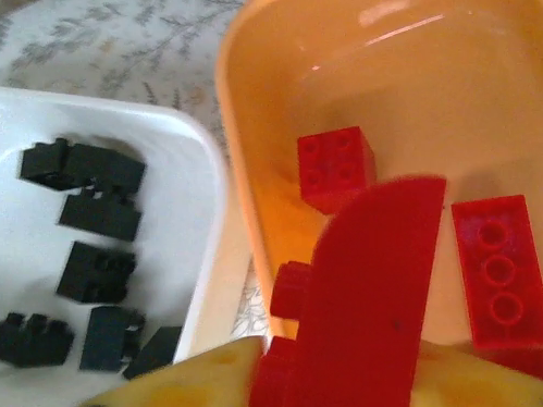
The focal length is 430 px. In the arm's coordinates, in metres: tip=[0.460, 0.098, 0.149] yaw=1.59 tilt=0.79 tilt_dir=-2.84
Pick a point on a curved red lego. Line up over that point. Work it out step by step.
Curved red lego: at (366, 316)
Going straight down, the gripper lands at: (325, 357)
Error right in the image ≈ 0.015 m
Error up in the image ≈ 0.008 m
Image right, in the arm's axes = (cos(yaw), sin(yaw)) = (cos(1.59), sin(1.59)) = (-0.019, 1.000)
Image up, in the arm's axes = (-sin(yaw), cos(yaw)) = (-1.000, -0.019)
Move = error right · image right + error up · image up = 0.015 · (-0.019, 1.000) + 0.008 · (-1.000, -0.019) = (-0.008, 0.015) m
Target = tip + move = (0.460, 0.098) + (-0.008, 0.015) = (0.452, 0.113) m
Length of the move = √((-0.008)² + 0.015²) = 0.017 m
Lined up already (within 0.02 m)? 0.017 < 0.02, so yes
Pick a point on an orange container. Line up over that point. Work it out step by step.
Orange container: at (251, 76)
Going straight down, the gripper lands at: (325, 357)
Error right in the image ≈ -0.057 m
Error up in the image ≈ 0.130 m
Image right, in the arm's axes = (cos(yaw), sin(yaw)) = (cos(1.59), sin(1.59)) = (-0.019, 1.000)
Image up, in the arm's axes = (-sin(yaw), cos(yaw)) = (-1.000, -0.019)
Move = error right · image right + error up · image up = -0.057 · (-0.019, 1.000) + 0.130 · (-1.000, -0.019) = (-0.129, -0.059) m
Target = tip + move = (0.460, 0.098) + (-0.129, -0.059) = (0.331, 0.039) m
Length of the move = √((-0.129)² + (-0.059)²) = 0.142 m
Lined up already (within 0.02 m)? 0.142 ≥ 0.02, so no
